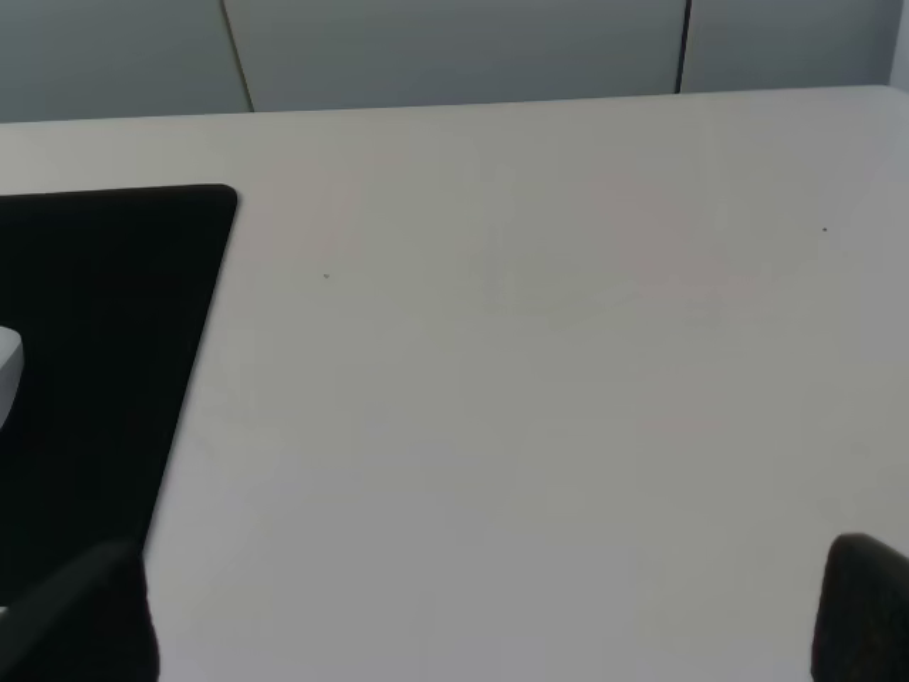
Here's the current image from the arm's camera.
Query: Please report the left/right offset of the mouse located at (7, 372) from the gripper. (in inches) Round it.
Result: 9 in to the left
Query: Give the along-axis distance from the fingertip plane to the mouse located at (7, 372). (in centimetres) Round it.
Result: 33 cm
